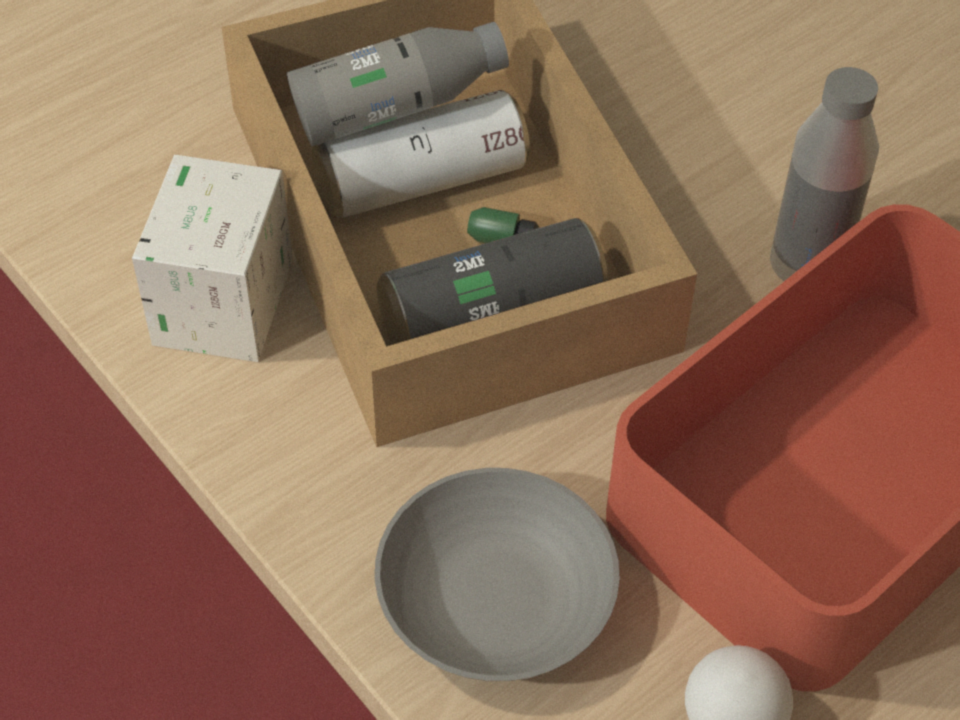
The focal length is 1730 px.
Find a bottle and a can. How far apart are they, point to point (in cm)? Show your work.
Bottle: pixel (393, 79), depth ≈ 106.8 cm
Can: pixel (422, 153), depth ≈ 109.8 cm
Difference in the image plane ≈ 4.5 cm
Depth difference = 109.8 - 106.8 = 3.0 cm
Distance = √(difference in the image plane² + depth difference²) = √(4.5² + 3.0²) = 5.4 cm
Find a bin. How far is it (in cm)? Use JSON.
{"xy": [809, 453], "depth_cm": 101.7}
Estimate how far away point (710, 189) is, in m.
1.15
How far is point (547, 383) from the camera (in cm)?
103.6
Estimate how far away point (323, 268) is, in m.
1.02
